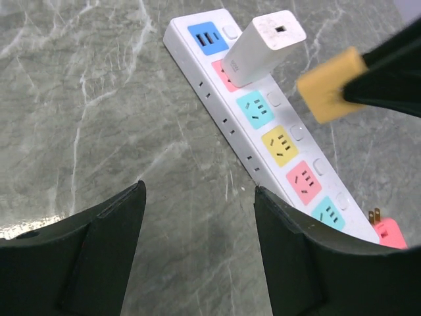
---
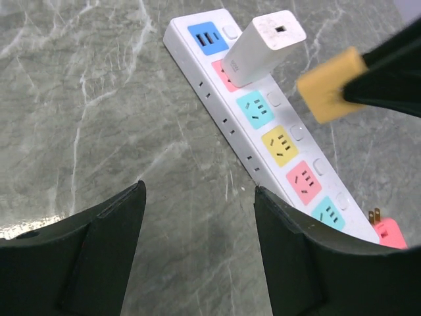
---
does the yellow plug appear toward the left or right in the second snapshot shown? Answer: Right.
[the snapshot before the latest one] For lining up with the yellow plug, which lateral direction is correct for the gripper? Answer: Right.
